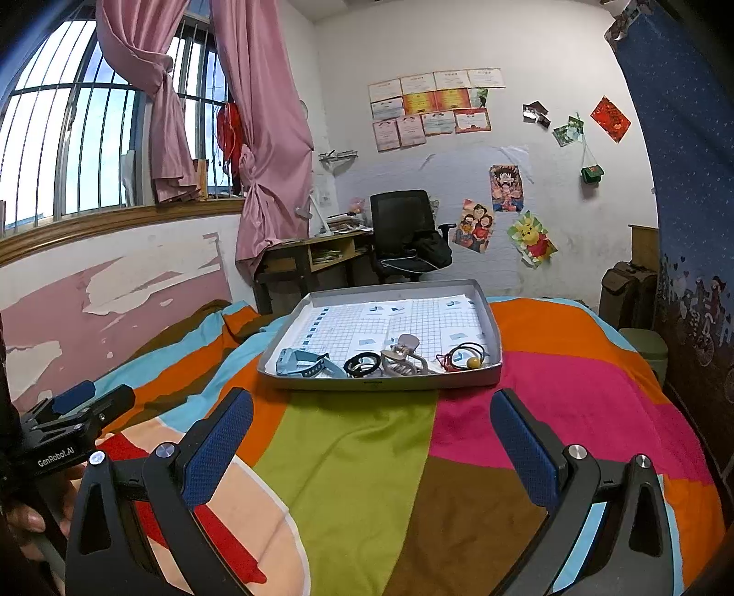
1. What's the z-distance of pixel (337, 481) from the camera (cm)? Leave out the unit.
28.6
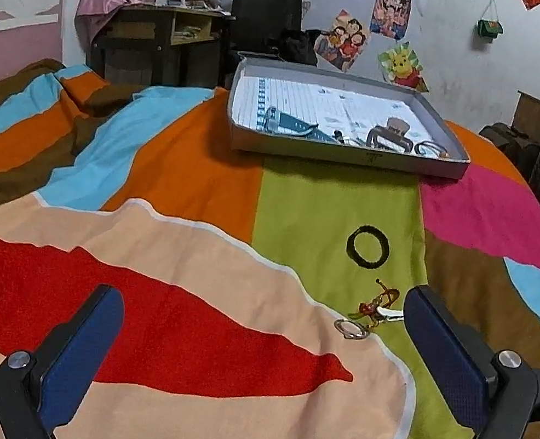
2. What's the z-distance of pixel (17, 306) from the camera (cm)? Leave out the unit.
21.1
